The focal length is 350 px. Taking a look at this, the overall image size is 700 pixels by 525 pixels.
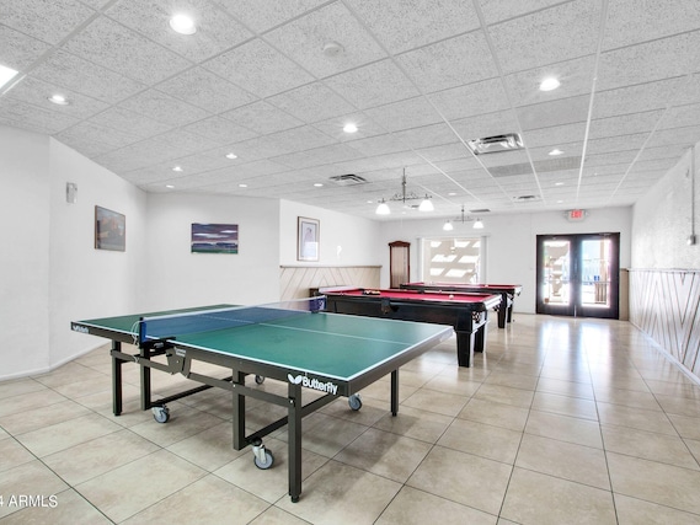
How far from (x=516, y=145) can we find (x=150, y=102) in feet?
13.2

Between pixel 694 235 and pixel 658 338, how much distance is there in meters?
2.38

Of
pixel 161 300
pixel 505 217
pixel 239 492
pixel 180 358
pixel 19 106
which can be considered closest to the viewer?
pixel 239 492

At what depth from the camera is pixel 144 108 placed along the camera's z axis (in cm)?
350

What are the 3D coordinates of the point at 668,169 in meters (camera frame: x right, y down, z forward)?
(4.84, -1.42, 5.18)

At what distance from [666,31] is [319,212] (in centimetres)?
783

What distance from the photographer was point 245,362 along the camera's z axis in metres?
1.99

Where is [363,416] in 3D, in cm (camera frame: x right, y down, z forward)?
(12, 134, 308)

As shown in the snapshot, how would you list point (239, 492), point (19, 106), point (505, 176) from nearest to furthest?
point (239, 492)
point (19, 106)
point (505, 176)

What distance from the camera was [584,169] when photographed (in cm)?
527

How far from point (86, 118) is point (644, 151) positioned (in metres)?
6.58

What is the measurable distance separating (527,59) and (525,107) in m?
0.86

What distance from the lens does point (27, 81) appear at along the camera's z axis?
3043 mm

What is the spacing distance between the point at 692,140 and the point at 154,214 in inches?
342

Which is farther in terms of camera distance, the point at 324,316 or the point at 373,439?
the point at 324,316

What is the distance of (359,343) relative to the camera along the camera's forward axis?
2345 millimetres

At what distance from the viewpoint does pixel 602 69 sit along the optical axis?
2577 mm

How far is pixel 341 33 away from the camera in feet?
7.53

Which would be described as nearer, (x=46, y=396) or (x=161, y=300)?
(x=46, y=396)

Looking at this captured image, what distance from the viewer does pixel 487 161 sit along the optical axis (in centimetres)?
497

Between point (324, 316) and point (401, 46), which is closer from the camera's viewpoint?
point (401, 46)

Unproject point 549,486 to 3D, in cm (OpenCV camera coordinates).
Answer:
(118, 133, 205)

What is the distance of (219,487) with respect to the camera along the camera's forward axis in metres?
2.10
